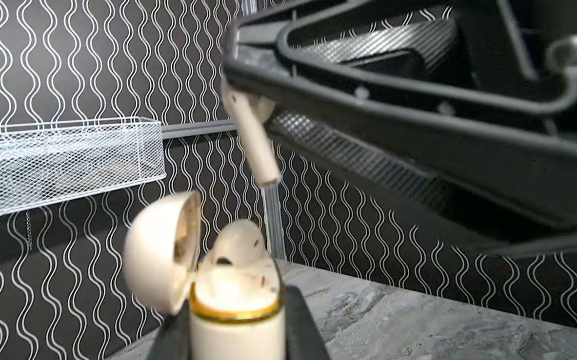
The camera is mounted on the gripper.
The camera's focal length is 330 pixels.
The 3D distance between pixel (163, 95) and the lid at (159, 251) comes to 77.7 centimeters.
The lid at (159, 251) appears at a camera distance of 7.7 centimeters.
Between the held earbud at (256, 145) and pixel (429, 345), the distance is 66.7 centimeters.
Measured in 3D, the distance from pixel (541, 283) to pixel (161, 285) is 82.8 centimeters.
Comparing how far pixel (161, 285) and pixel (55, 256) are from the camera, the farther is pixel (55, 256).
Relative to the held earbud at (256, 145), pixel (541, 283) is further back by 64.7 centimeters.
